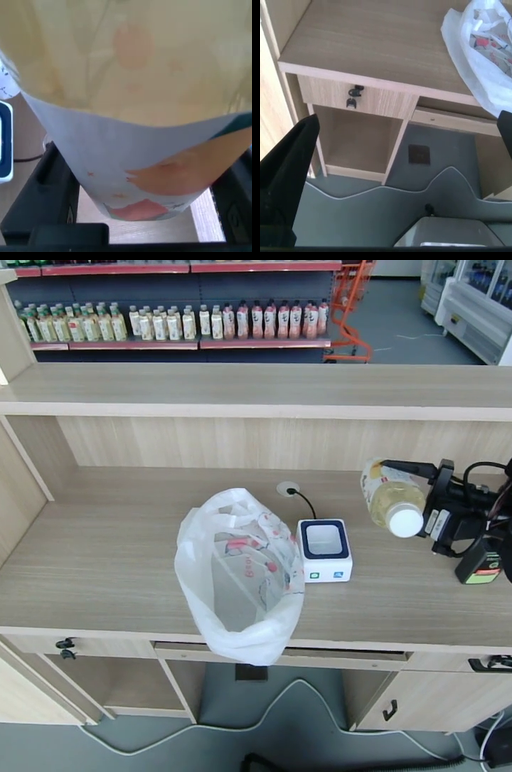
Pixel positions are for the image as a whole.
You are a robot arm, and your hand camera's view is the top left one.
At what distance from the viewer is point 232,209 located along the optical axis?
0.09 meters

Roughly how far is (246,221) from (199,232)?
19.0cm

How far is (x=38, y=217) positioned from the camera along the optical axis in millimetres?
68

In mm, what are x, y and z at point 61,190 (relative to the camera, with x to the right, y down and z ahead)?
(-22, 22, 78)

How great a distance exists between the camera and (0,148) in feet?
0.78

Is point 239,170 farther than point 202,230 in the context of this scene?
No

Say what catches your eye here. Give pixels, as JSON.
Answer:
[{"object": "bottle", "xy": [163, 91]}]

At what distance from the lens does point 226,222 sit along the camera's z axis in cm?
9.0

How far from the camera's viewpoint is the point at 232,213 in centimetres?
8.6

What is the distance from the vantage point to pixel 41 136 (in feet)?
1.32

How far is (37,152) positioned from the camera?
37.5cm

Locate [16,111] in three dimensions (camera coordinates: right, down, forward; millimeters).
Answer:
(-176, -23, 359)

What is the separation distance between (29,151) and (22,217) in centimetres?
31.4

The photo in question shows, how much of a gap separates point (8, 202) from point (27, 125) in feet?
0.41

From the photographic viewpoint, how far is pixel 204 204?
25.0cm
